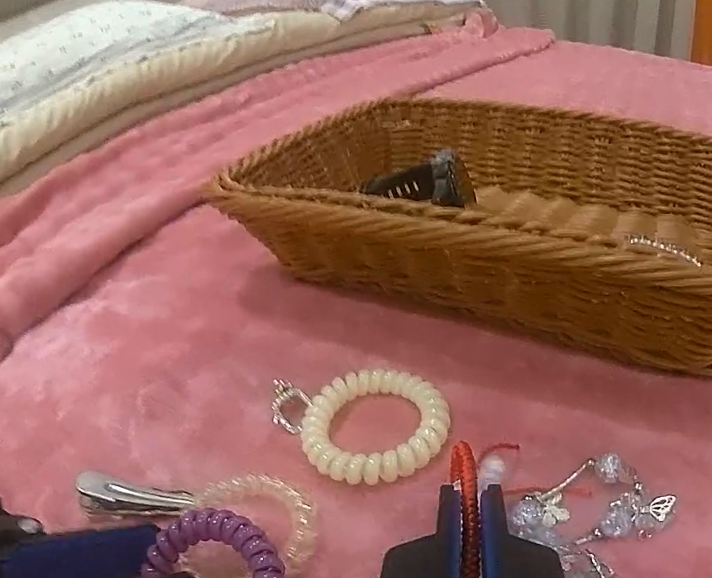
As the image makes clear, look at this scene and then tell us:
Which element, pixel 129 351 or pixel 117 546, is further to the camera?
pixel 129 351

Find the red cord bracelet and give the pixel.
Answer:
[470, 517]

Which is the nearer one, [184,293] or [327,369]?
[327,369]

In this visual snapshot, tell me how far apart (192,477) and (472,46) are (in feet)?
3.347

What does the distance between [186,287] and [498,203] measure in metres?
0.194

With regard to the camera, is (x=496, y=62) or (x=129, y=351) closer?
(x=129, y=351)

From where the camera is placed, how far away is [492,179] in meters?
0.329

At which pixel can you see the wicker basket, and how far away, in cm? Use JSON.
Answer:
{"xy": [556, 274], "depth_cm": 16.5}

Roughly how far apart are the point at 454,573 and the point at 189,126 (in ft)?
1.910

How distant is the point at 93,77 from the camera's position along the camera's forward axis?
517 mm

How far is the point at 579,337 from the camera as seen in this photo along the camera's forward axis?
0.191 meters

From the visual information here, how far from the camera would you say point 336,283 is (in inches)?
10.20

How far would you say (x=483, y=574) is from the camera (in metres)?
0.081

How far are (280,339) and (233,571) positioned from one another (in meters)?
0.114

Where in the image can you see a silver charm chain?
[589, 518]

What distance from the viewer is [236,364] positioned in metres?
0.223

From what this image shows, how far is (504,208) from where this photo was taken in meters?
0.298

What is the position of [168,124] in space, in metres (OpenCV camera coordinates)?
(-0.223, -0.195, 0.546)

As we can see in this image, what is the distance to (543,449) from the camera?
0.155m

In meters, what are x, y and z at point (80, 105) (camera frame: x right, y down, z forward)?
(-0.317, -0.215, 0.489)

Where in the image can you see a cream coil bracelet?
(378, 436)
